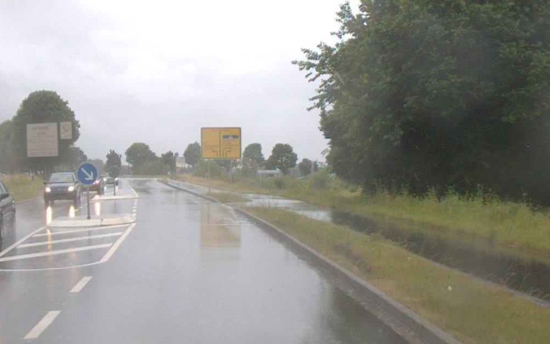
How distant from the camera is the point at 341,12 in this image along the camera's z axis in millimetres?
39613

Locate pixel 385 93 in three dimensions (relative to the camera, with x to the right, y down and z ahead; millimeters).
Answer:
(4117, -2790, 32958)

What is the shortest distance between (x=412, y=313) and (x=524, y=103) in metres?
24.1

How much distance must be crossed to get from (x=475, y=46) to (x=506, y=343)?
25669mm

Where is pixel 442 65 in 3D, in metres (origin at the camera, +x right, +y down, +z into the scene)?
(5.94, -3.62, 31.49)

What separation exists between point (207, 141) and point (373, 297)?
6838cm

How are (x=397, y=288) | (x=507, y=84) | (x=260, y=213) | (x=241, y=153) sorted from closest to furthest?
(x=397, y=288)
(x=260, y=213)
(x=507, y=84)
(x=241, y=153)

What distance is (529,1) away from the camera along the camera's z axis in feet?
109

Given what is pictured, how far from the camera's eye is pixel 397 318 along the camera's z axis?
9.12m

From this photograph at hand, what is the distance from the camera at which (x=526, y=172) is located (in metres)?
34.8

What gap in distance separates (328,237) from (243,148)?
6114cm

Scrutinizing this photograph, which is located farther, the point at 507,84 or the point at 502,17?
the point at 507,84

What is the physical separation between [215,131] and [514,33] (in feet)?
158

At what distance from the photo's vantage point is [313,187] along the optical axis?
44678 millimetres

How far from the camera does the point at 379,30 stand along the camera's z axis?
3361cm

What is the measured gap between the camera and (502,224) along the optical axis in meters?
18.8

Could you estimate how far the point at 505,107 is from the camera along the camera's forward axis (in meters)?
32.0

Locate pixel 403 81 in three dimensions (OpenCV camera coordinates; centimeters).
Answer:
(472, -318, 3255)

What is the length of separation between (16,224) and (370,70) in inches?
683

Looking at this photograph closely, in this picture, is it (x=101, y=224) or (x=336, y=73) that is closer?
(x=101, y=224)

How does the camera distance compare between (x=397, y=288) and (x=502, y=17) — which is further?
(x=502, y=17)

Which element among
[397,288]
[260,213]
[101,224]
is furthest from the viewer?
[260,213]

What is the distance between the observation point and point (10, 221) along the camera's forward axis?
2077 cm
